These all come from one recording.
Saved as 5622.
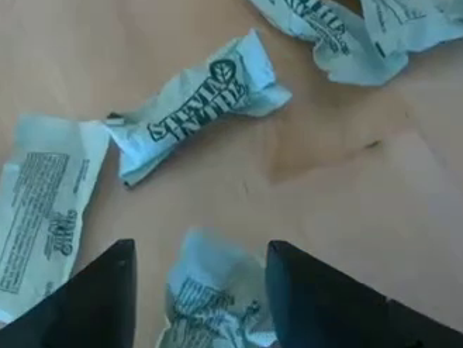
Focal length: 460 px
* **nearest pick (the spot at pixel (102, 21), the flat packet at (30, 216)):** the flat packet at (30, 216)
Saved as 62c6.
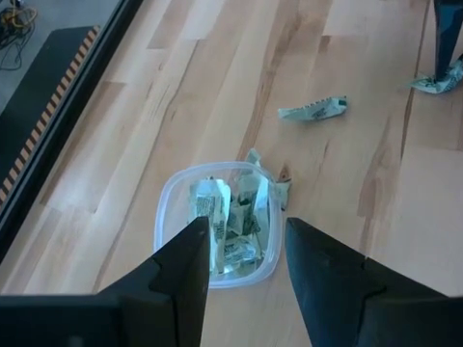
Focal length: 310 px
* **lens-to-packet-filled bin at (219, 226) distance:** 20.5 cm
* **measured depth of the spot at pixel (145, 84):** 36.8 cm
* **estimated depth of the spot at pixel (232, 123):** 30.2 cm
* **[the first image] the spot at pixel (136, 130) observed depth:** 12.5 cm
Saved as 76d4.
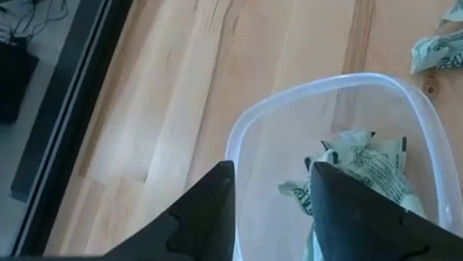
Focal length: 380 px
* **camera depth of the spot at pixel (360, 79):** 14.8 cm
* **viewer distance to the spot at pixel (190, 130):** 27.0 cm
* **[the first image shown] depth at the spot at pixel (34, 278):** 11.6 cm
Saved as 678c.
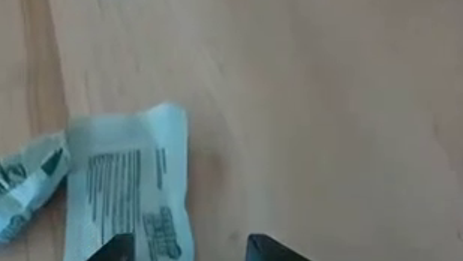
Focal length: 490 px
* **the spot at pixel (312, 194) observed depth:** 11.8 cm
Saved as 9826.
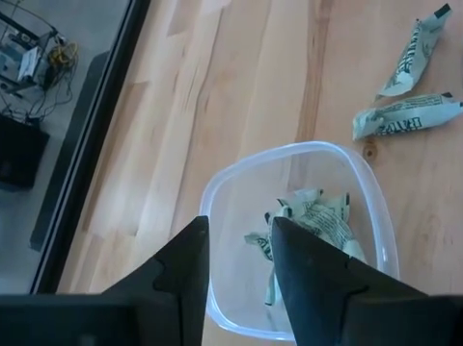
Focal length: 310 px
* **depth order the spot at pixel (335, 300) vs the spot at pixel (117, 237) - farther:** the spot at pixel (117, 237)
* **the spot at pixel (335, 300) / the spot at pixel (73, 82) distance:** 274.6 cm
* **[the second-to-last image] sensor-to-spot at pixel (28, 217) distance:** 11.2 cm
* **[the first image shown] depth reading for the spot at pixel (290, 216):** 12.6 cm
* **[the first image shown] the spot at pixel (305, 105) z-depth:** 13.8 cm
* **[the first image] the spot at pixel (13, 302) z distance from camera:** 11.3 cm
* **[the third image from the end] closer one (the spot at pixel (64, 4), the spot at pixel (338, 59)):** the spot at pixel (338, 59)
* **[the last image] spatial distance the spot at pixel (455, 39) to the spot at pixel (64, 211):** 35.2 cm
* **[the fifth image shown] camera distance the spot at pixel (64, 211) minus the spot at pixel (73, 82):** -206.6 cm
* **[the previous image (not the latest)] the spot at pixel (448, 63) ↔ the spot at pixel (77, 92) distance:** 9.7 cm
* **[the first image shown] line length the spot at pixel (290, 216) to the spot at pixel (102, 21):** 9.1 cm
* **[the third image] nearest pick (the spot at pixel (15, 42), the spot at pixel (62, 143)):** the spot at pixel (62, 143)
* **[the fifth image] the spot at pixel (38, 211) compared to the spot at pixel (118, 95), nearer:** the spot at pixel (118, 95)
